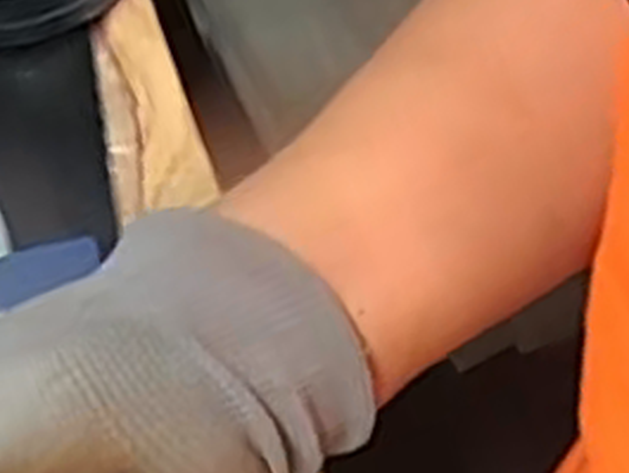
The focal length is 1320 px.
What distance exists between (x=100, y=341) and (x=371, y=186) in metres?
0.083

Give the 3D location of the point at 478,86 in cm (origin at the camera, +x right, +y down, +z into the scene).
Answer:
(4.2, -3.8, 33.7)

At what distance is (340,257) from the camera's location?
300 millimetres

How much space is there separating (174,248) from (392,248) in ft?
0.180

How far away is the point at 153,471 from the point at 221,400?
0.070 feet

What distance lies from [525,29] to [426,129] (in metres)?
0.051

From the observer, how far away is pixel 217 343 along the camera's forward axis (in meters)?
0.272

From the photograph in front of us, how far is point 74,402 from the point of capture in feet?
0.811

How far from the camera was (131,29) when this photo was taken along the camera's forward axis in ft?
1.969

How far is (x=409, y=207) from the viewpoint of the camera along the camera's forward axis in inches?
12.22

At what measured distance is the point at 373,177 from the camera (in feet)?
1.021

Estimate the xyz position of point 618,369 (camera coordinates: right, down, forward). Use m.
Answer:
(0.061, 0.027, 0.272)

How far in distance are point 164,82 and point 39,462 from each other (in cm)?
36.5

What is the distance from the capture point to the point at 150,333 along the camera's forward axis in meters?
0.263

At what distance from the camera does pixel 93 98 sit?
59.6cm

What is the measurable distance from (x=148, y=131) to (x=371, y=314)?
0.971ft

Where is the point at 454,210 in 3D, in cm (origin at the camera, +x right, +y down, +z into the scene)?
(3.3, -0.6, 31.6)

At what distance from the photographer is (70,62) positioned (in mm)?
601
